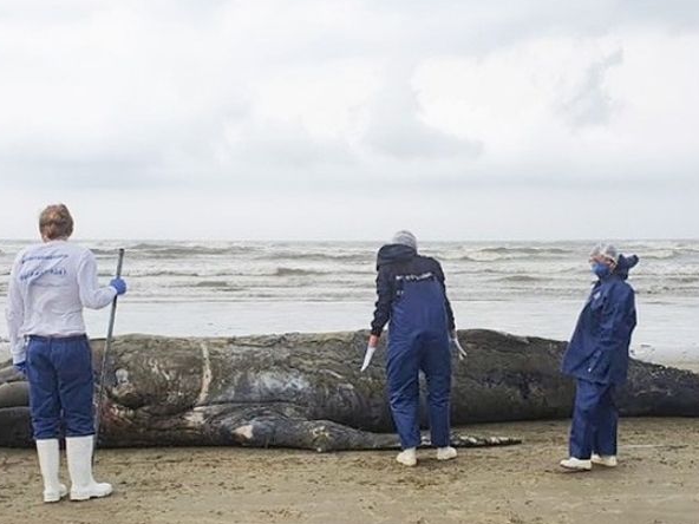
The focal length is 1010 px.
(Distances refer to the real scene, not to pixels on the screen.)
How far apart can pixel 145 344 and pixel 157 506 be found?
10.4ft

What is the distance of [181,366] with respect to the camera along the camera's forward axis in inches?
376

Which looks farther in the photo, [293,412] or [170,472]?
[293,412]

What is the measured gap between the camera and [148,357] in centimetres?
956

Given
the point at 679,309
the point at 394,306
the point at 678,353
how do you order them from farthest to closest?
1. the point at 679,309
2. the point at 678,353
3. the point at 394,306

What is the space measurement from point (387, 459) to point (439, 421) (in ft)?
1.79

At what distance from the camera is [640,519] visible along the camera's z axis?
6.40 meters

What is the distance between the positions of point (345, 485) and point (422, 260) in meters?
2.07

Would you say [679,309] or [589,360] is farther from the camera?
[679,309]

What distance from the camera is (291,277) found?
35649 mm

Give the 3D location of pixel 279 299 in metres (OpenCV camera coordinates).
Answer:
(-1.86, 0.99, 26.74)

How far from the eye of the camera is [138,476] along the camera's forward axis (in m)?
7.87

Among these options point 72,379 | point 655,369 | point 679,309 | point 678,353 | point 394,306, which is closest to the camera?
point 72,379

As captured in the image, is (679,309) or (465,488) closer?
(465,488)

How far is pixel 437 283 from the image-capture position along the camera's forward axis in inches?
330

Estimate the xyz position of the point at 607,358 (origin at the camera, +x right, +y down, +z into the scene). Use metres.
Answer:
(1.97, 0.74, 7.71)

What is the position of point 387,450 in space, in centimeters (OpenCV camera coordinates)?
(33, 164, 877)

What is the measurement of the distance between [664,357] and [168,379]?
8.60m

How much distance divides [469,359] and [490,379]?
31 centimetres

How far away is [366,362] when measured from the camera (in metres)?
8.37

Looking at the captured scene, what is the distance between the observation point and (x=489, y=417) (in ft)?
34.2

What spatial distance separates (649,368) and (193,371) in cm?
488

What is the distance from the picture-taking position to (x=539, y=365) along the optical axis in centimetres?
1070
